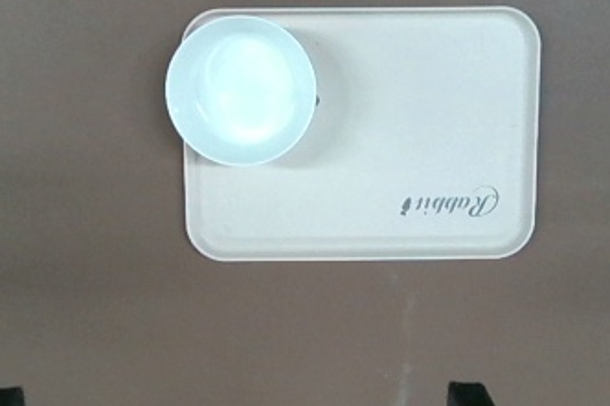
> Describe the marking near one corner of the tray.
The word "Rabbit" is printed in dark cursive-style lettering, appearing upside down.
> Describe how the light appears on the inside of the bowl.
Very bright, nearly washed out
> How far forward of the tool tip is the white bowl at pixel (x=239, y=87), along the tool axis?
43.8 centimeters
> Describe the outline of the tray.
The tray is a rectangle with rounded corners.
> what's the in-plane offset to the white bowl at pixel (x=239, y=87) from the tool tip's line
Left by 2.8 centimeters, then up by 5.9 centimeters
